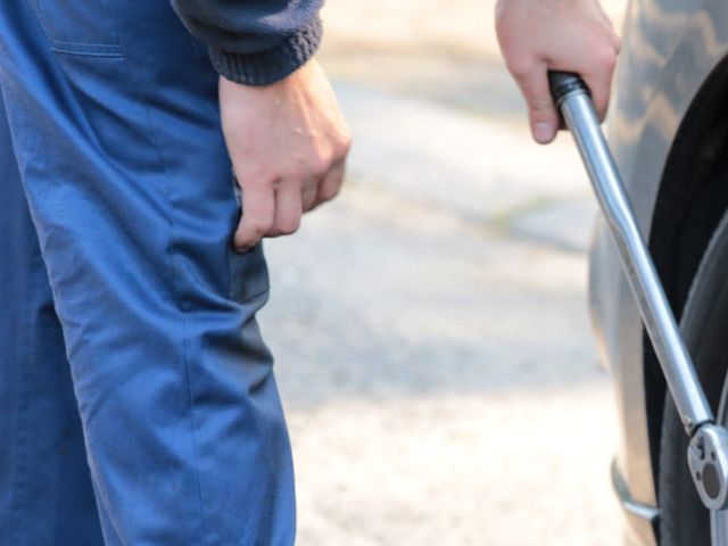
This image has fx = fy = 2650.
* **the knitted sweater cuff near 270,57 distance from viewpoint:** 6.5ft
* **spatial distance the knitted sweater cuff near 270,57 to point 569,49:** 1.0ft
* **range point 191,542 to point 146,46:** 1.2ft
